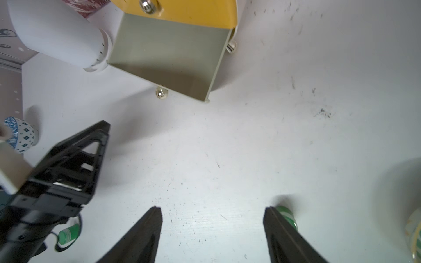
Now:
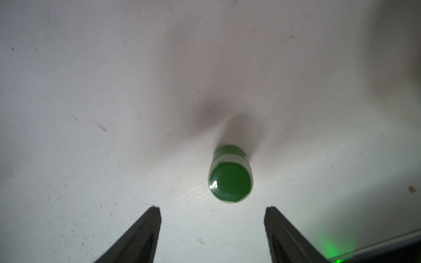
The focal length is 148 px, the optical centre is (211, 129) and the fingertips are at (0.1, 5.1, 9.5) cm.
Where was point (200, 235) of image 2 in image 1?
[247, 252]
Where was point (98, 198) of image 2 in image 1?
[195, 199]
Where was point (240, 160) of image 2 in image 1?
[291, 217]
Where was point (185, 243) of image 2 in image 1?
[234, 253]
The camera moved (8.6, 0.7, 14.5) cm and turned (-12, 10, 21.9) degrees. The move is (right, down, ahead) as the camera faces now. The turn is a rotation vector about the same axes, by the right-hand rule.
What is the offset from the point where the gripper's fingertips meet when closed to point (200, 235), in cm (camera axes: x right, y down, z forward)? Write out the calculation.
In image 1: (247, 252)
Lens distortion: small, but non-square pixels can throw off triangulation
Estimated depth ≈ 16.3 cm
Right of the camera ≈ -1.2 cm
Down from the camera ≈ 10.8 cm
Offset = (right, down, depth) − fingertips = (-1.2, 10.8, 16.3) − (0.1, 5.1, 9.5) = (-1.3, 5.7, 6.8) cm
Would the fingertips close on that exact spot? no
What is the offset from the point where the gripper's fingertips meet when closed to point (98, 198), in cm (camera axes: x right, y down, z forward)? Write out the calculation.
In image 1: (195, 199)
Lens distortion: small
With the camera's turn undone = (195, 199) rotated by (12, -10, -21.9) degrees = (191, 171)
Disparity in x = 191 − 98 = 93 px
Pixels from centre = 191 − 211 = -20 px
Depth = (focal length × move right − pixels from centre × move ahead) / disparity = (148 × 8.6 − (-20) × 14.5) / 93 = (1272.8 − (-290)) / 93 = 1562.8 / 93 = 16.8 cm
Right of the camera ≈ -12.9 cm
Down from the camera ≈ 7.3 cm
Offset = (right, down, depth) − fingertips = (-12.9, 7.3, 16.8) − (0.1, 5.1, 9.5) = (-13.0, 2.2, 7.3) cm
Would the fingertips close on that exact spot? no
